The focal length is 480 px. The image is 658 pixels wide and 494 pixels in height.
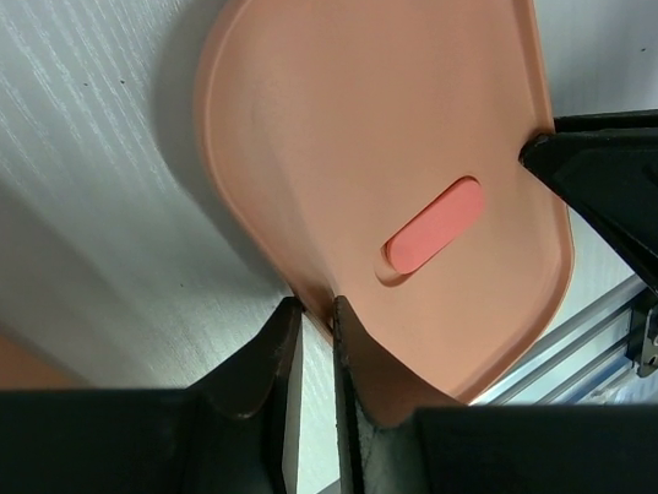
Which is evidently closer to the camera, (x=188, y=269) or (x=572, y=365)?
(x=188, y=269)

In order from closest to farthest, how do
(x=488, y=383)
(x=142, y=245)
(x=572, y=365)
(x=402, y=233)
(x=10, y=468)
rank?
(x=10, y=468) → (x=142, y=245) → (x=402, y=233) → (x=488, y=383) → (x=572, y=365)

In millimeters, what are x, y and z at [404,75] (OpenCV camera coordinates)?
(21, -48, 136)

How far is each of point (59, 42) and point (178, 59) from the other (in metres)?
0.025

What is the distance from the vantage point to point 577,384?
0.948 ft

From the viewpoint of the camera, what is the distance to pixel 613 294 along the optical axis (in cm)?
26.4

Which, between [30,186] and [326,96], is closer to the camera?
[30,186]

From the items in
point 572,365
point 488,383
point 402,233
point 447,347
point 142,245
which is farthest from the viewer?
point 572,365

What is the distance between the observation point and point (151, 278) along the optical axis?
0.130 metres

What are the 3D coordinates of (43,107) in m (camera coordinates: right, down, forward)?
(-0.062, -0.030, 0.100)

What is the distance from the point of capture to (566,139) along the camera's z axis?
15.7 cm

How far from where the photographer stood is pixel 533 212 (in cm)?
18.5

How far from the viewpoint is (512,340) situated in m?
0.212

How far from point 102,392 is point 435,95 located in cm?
13.1

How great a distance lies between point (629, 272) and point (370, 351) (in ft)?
0.731

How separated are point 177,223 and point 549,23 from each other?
135mm

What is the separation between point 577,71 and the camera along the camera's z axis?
0.174m

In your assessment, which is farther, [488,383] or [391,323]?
[488,383]

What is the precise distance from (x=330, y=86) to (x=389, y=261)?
2.42 inches

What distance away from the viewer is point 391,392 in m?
0.079

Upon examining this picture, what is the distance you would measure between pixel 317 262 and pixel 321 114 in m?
0.044

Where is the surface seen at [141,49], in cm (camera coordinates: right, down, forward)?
(-4.2, -4.4, 10.5)

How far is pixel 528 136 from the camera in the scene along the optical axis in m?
0.168
